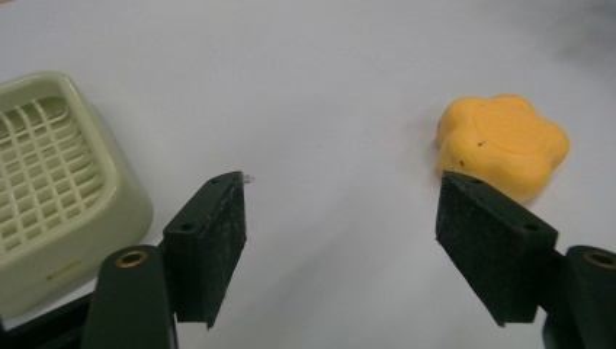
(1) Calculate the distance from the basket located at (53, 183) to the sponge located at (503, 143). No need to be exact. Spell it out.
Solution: Two hundred thirty millimetres.
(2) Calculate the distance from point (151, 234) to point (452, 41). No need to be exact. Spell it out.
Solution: Two hundred sixty-seven millimetres.
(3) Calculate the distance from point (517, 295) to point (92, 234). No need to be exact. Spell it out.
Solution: One hundred fifty-eight millimetres.
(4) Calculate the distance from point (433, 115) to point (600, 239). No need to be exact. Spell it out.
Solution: One hundred thirteen millimetres.
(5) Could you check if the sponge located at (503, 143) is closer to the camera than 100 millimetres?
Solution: No.
